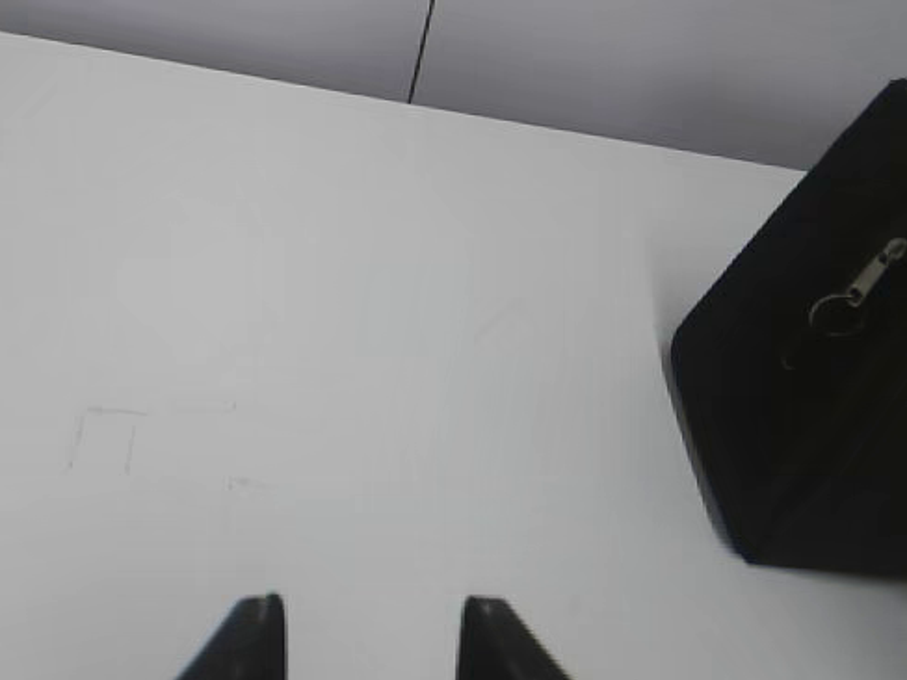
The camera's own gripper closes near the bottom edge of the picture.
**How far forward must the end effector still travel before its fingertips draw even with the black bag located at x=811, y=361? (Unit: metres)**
0.263 metres from the fingertips.

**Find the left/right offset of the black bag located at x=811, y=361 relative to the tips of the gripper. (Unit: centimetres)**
My estimate is 18.2 centimetres right.

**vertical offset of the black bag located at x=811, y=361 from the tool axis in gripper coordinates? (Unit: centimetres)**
It's 3.7 centimetres down in the gripper's frame.

